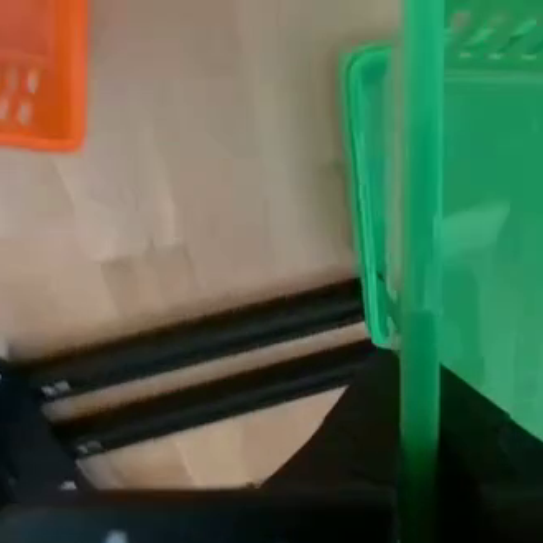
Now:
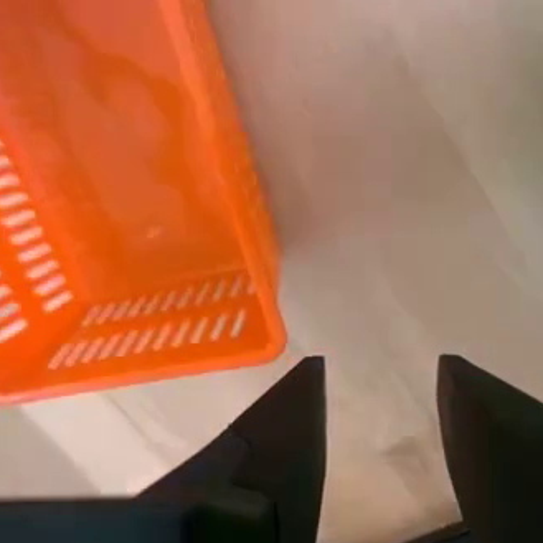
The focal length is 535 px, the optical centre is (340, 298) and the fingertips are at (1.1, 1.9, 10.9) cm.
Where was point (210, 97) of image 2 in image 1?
out of view
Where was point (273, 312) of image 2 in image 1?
[80, 113]
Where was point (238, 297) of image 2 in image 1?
[29, 89]
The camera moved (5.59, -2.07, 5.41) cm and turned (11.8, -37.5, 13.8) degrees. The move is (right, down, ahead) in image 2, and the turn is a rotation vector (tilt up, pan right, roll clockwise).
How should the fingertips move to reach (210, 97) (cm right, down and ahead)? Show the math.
Same point in image 1: out of view, so can't triangulate
Depth ≈ 15.7 cm
Right of the camera = (x − centre x) × depth / focal length = (210 − 340) × 15.7 / 535 = -3.8 cm
Down from the camera = (y − centre y) × depth / focal length = (97 − 298) × 15.7 / 535 = -5.9 cm
Offset = (right, down, depth) − fingertips = (-3.8, -5.9, 15.7) − (1.1, 1.9, 10.9) = (-4.9, -7.8, 4.8) cm
Between the fingers? no
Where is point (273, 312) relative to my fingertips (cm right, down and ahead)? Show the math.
Same point in image 1: (80, 113)
Lens distortion: small
Without the rotation = (80, 113) rotated by (-11.8, 37.5, -13.8) degrees = (431, 262)
Shift in x = 431 − 273 = 158 px
Pixels from centre = 431 − 340 = 91 px
Depth = (focal length × move right − pixels from centre × move ahead) / shift = (535 × 5.59 − 91 × 5.41) / 158 = (2990.65 − 492.31) / 158 = 2498.34 / 158 = 15.8 cm
Right of the camera = (x − centre x) × depth / focal length = (273 − 340) × 15.8 / 535 = -2.0 cm
Down from the camera = (y − centre y) × depth / focal length = (312 − 298) × 15.8 / 535 = 0.4 cm
Offset = (right, down, depth) − fingertips = (-2.0, 0.4, 15.8) − (1.1, 1.9, 10.9) = (-3.1, -1.5, 4.9) cm
Between the fingers? no
